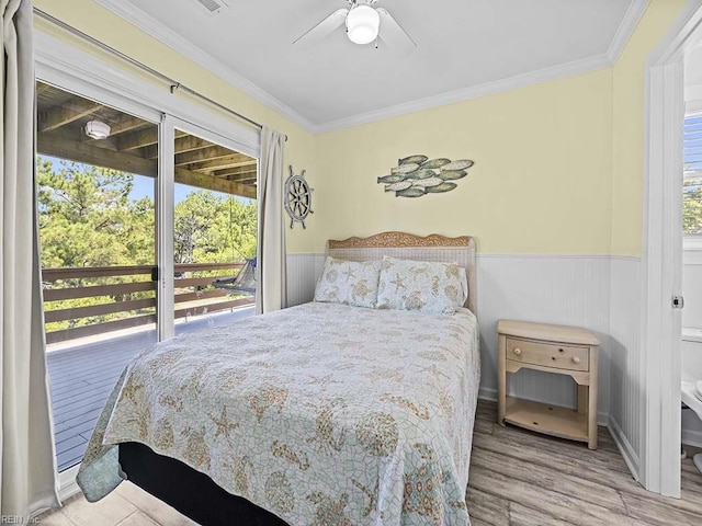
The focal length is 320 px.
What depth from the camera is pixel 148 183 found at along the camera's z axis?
6.84 ft

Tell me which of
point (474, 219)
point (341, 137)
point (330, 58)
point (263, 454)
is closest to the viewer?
point (263, 454)

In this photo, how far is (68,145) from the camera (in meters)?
1.72

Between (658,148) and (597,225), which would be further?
(597,225)

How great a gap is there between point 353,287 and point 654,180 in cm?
200

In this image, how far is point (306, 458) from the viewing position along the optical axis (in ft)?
3.14

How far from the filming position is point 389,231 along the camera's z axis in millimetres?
3127

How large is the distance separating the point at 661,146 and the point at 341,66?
6.69 feet

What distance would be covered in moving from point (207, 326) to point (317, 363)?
1536mm

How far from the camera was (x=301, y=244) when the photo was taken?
3381mm

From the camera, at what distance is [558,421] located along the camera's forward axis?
2.17 metres

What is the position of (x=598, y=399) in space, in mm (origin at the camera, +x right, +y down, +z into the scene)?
(1812, 1001, 2338)

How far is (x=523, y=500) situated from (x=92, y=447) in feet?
6.71

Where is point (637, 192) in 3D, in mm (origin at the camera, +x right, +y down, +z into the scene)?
(1641, -405, 1825)

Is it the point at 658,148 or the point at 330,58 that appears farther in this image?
the point at 330,58

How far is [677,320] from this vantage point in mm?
1582

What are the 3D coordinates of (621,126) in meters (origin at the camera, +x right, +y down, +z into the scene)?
(1.78, -0.90, 2.10)

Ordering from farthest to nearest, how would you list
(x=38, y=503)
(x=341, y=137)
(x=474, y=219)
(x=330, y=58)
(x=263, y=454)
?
(x=341, y=137) > (x=474, y=219) > (x=330, y=58) > (x=38, y=503) > (x=263, y=454)

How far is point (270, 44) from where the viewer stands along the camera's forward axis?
7.10 ft

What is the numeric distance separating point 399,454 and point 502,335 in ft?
5.55

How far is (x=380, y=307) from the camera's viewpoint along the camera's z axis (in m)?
2.58

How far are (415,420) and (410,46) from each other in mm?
1932
